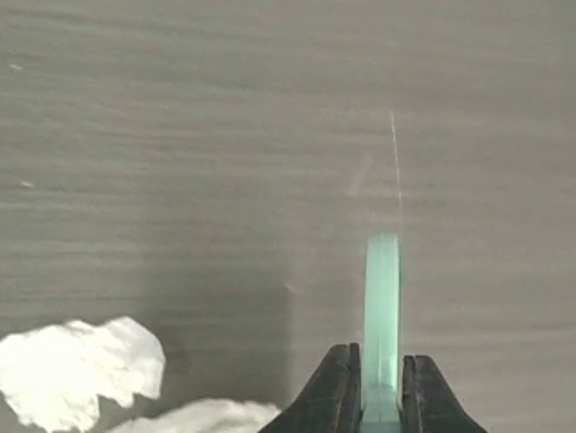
- Please compute the straight-line distance between pixel x=129, y=336 and pixel x=188, y=237. I need it in cm. Leave out the unit.
= 6.1
- Please compute the straight-line distance between pixel x=464, y=345 and pixel x=118, y=392. I need it in cm. Leave out the unit.
= 19.3
- Please compute the straight-line distance between pixel x=103, y=76 and pixel x=65, y=31. I need it in cm. Leave out the unit.
= 3.1
- Give me the depth of pixel x=103, y=76. I need it in cm. Leave out the unit.
= 40.6
- What is the distance between the camera and pixel x=188, y=237? I need it in cm. Leave out the unit.
= 38.9
- What depth would a depth sensor at the camera report for pixel x=65, y=31? I need it in cm. Leave out the unit.
= 40.9
- In this image, is pixel x=129, y=336 over 20 cm away from the camera?
= Yes
